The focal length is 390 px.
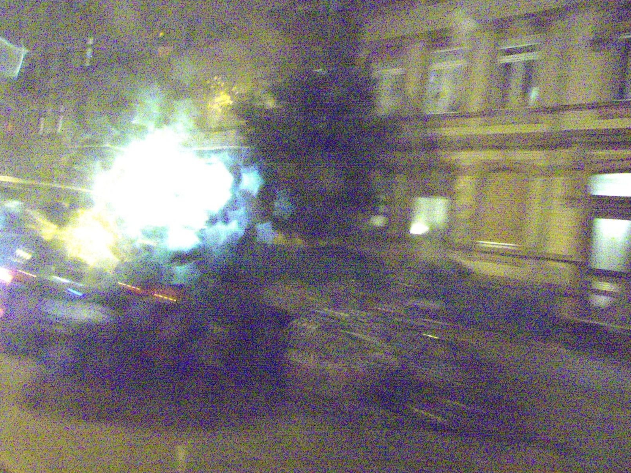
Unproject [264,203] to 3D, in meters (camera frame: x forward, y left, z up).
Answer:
(10.09, 1.30, 0.80)

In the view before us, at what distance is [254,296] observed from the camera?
209 inches

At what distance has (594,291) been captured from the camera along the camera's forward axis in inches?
367

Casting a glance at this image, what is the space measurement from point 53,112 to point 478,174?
2542 centimetres

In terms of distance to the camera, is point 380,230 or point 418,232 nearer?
point 380,230

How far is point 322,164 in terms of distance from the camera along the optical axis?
9529mm

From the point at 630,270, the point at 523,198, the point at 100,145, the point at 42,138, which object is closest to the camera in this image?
the point at 630,270

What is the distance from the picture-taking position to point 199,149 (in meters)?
16.6

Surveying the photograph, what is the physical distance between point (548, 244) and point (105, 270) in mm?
9990

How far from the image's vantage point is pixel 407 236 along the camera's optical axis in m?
11.7

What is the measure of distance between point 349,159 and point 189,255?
6.13 metres

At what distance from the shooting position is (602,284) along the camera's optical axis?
9237mm

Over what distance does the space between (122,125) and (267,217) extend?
14.6 m

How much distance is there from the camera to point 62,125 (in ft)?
77.3

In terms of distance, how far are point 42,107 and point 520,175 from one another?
28308 millimetres

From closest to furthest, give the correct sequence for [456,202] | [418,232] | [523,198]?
[523,198]
[456,202]
[418,232]

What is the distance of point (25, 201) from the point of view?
200 inches

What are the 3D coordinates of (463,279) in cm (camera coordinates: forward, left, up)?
(880, -340, -95)

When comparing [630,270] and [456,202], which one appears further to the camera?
[456,202]

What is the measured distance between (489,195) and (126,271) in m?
9.98

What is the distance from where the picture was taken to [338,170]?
9216 millimetres

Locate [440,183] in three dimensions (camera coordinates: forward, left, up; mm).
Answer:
(11547, -3726, 1528)

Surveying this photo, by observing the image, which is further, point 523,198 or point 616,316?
point 523,198
